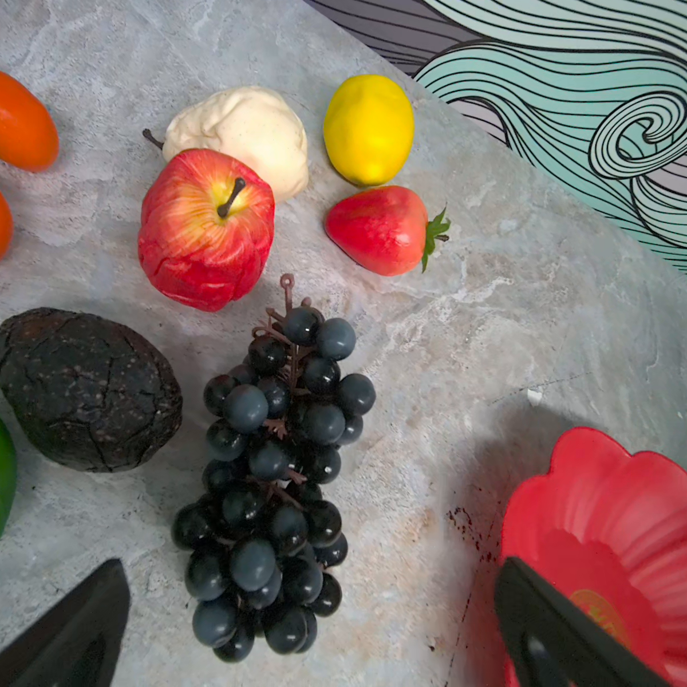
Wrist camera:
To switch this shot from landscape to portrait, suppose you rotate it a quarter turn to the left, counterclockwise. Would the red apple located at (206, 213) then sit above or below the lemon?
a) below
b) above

a

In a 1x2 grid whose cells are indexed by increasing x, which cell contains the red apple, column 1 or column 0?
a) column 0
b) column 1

a

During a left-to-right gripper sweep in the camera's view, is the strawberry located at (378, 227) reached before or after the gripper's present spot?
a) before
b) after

b

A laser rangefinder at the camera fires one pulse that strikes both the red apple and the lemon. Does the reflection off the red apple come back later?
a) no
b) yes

a

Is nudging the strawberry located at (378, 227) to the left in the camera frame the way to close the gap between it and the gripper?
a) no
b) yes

b

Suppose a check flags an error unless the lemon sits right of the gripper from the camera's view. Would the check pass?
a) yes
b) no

a

